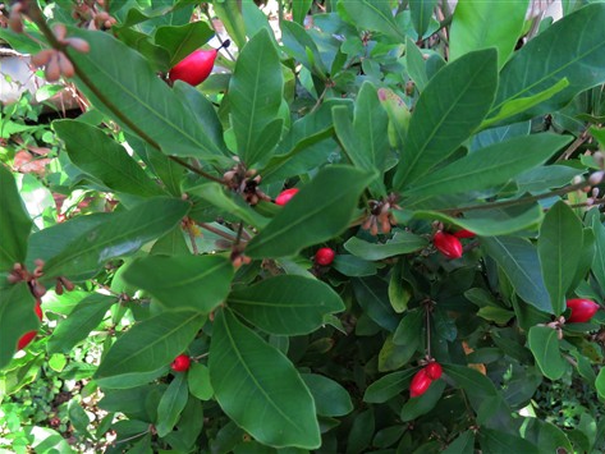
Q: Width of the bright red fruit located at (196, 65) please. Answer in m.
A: Roughly 0.01 metres.
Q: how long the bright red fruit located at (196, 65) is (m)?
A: Maybe 0.03 metres.
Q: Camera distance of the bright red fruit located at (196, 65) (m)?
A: I'd say 0.28 metres.
